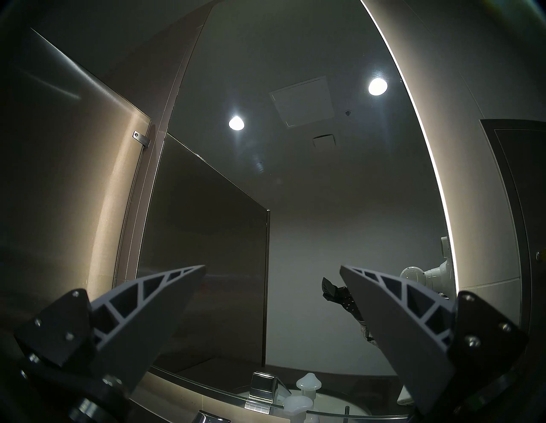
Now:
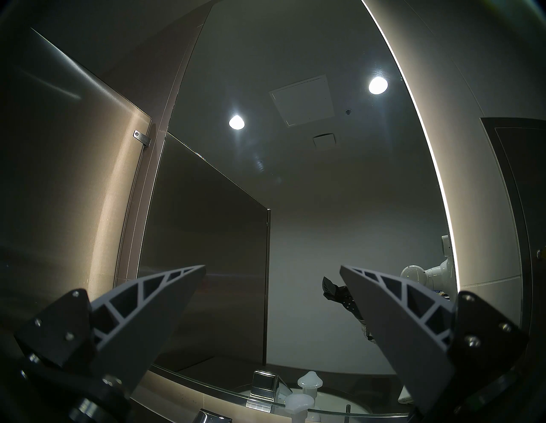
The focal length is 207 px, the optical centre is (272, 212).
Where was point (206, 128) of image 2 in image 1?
[206, 129]
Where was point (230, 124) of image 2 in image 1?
[230, 125]
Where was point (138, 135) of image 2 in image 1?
[138, 136]
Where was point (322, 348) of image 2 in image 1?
[321, 350]
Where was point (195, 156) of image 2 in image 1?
[194, 157]
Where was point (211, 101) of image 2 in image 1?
[211, 102]
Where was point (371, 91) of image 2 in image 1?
[371, 93]
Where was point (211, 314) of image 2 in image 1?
[210, 315]
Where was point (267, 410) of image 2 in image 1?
[266, 412]
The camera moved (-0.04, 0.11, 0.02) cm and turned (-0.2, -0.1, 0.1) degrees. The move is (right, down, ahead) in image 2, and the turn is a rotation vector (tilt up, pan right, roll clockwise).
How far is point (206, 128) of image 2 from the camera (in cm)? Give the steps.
In image 1: (206, 129)
Lens distortion: small
Corrected for the turn = (206, 129) rotated by (0.2, 0.1, -0.1) degrees = (206, 128)
Disparity in x = 206 - 206 = 0 px, too small to triangulate
Depth ~ 206.7 cm
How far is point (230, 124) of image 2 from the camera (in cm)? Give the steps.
In image 1: (230, 125)
Lens distortion: small
Corrected for the turn = (230, 125) rotated by (0.2, 0.1, -0.1) degrees = (230, 124)
Disparity in x = 230 - 230 = 0 px, too small to triangulate
Depth ~ 202.6 cm
